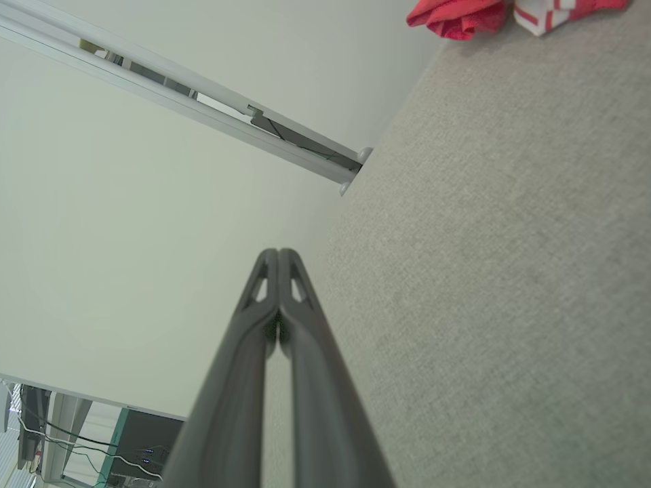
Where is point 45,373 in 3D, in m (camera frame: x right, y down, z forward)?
(-0.926, 0.431, 0.970)

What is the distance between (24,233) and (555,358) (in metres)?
1.00

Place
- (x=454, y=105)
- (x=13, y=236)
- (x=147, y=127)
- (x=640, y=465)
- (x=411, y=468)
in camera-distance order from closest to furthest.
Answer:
(x=640, y=465) < (x=411, y=468) < (x=454, y=105) < (x=147, y=127) < (x=13, y=236)

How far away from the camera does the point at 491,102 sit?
9.33 inches

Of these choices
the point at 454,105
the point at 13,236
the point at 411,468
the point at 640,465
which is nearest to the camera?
the point at 640,465

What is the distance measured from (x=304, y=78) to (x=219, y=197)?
12.33 inches

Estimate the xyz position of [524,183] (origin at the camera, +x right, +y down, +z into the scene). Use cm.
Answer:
(10.5, -3.3, 19.0)

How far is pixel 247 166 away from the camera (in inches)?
28.10

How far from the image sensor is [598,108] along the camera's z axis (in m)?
0.17

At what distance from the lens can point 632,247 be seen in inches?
5.47

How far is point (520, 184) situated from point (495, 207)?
0.67 inches

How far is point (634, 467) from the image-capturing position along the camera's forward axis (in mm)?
117

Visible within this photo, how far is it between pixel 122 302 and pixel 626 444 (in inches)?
39.62

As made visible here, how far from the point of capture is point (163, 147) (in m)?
0.66

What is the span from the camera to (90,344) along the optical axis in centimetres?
93.3

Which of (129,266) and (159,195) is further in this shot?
(129,266)

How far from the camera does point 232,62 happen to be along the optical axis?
60.9cm

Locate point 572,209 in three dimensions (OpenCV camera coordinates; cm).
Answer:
(11.2, -1.6, 16.3)

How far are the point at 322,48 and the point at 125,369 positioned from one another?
1089mm

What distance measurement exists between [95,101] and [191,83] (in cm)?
19.7

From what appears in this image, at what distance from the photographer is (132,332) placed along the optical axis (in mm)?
927

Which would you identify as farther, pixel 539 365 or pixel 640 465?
pixel 539 365

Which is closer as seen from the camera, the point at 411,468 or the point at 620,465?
the point at 620,465
